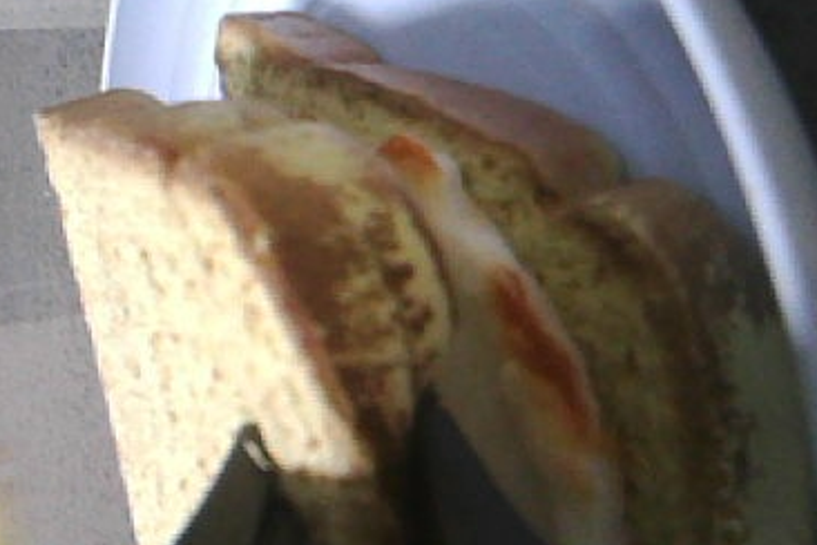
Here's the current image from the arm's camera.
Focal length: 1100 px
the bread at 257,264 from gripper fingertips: 0.031 meters.
